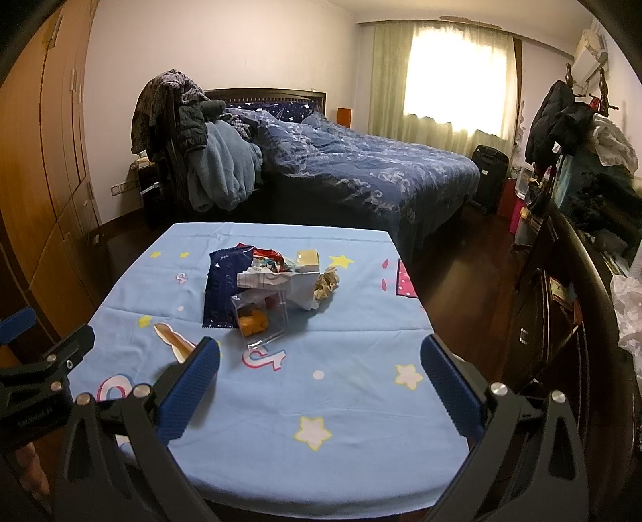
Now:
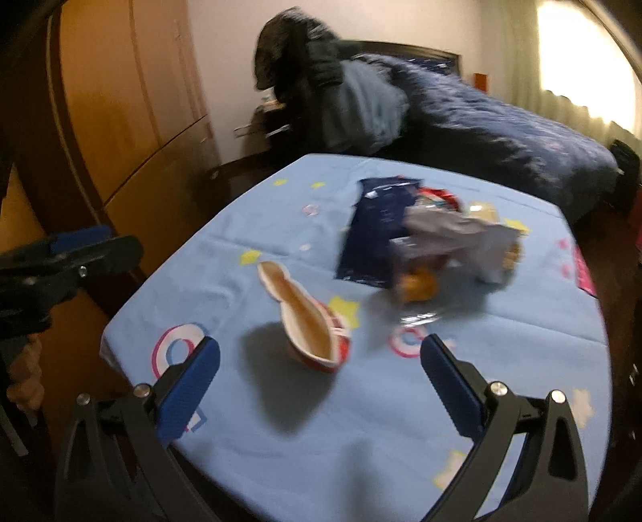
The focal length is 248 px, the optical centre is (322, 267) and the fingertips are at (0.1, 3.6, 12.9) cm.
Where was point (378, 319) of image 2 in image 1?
[233, 348]
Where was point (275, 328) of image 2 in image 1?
[172, 366]
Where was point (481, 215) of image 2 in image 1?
[304, 261]
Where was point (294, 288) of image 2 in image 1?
[178, 337]
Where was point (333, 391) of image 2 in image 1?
[216, 396]
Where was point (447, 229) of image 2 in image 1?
[264, 284]
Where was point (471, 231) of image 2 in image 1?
[279, 282]
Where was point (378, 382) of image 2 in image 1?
[241, 385]
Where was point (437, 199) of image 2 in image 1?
[266, 258]
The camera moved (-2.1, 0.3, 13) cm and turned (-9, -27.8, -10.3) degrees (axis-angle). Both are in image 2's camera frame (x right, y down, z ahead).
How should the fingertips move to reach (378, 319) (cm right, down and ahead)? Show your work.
Match in image 1: (233, 348)
Lens distortion: too large to triangulate
Depth ≈ 20.5 cm
Right of the camera ≈ 4.8 cm
Down from the camera ≈ 4.5 cm
Offset = (right, down, depth) - fingertips = (4.8, 4.5, 20.5) - (0.1, 3.6, 12.9) = (4.7, 0.9, 7.6) cm
Between the fingers? no
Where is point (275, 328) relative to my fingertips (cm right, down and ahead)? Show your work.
Match in image 1: (172, 366)
Lens distortion: too large to triangulate
Depth ≈ 21.2 cm
Right of the camera ≈ -4.2 cm
Down from the camera ≈ 5.4 cm
Offset = (right, down, depth) - fingertips = (-4.2, 5.4, 21.2) - (0.1, 3.6, 12.9) = (-4.3, 1.8, 8.3) cm
Between the fingers? no
